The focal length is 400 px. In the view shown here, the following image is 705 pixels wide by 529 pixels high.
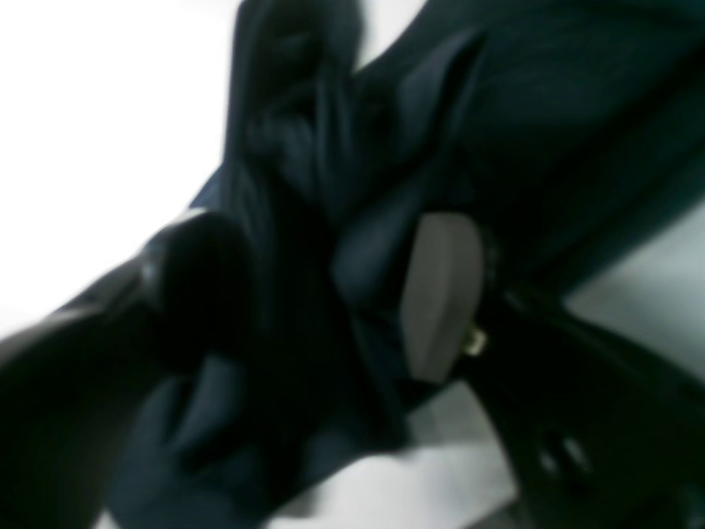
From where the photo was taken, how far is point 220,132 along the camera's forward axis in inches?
6.71

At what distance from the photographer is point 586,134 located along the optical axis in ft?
0.439

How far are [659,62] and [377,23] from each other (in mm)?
90

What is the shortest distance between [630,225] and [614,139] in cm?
2.9

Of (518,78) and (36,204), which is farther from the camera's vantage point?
(36,204)

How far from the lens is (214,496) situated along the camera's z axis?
6.21 inches

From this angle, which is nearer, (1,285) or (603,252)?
(603,252)

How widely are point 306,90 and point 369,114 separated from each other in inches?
0.94

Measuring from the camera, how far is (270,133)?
138 mm

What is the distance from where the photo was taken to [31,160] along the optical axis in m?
0.186

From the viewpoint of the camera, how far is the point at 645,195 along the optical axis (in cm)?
13.7

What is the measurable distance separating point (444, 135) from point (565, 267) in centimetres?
6.1

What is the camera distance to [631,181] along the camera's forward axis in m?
0.136

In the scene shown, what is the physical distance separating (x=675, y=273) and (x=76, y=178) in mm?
260

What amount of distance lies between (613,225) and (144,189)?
0.188 metres

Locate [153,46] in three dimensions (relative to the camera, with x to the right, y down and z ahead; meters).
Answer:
(-0.089, -0.097, 0.171)

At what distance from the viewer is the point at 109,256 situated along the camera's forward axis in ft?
0.606

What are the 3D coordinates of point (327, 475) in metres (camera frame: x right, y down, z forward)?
(-0.011, 0.092, 0.171)

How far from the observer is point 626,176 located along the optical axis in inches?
5.33

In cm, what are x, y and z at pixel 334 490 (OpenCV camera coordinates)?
(-0.9, 10.2, 17.8)
